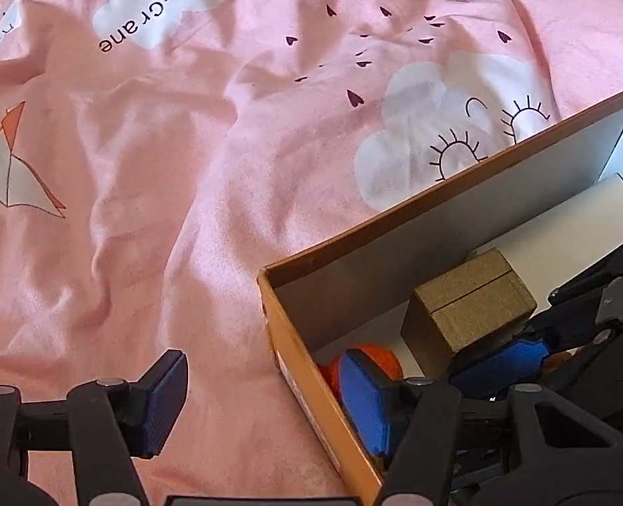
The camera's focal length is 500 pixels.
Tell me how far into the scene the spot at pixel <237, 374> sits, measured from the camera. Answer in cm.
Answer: I'd say 27 cm.
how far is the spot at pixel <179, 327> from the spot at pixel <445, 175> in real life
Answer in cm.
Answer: Roughly 21 cm.
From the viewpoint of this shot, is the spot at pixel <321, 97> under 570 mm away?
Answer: Yes.
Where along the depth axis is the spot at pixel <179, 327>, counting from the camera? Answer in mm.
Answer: Approximately 283 mm.
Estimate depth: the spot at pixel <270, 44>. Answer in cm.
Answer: Roughly 45 cm from the viewpoint.
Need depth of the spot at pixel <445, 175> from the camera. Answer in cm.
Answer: Somewhere near 35 cm.
